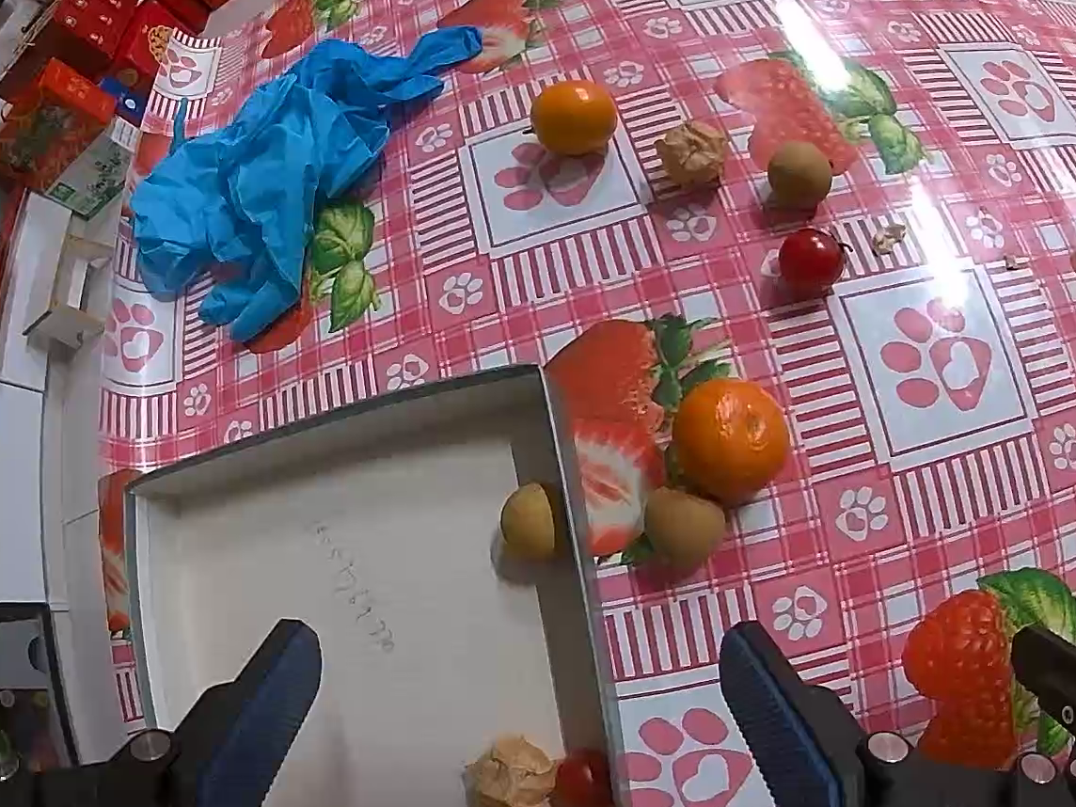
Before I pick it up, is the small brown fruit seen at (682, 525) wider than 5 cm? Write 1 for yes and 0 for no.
0
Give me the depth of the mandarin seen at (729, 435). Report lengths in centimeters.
16.2
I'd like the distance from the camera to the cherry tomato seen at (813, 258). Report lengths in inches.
6.8
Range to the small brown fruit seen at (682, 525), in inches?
6.7
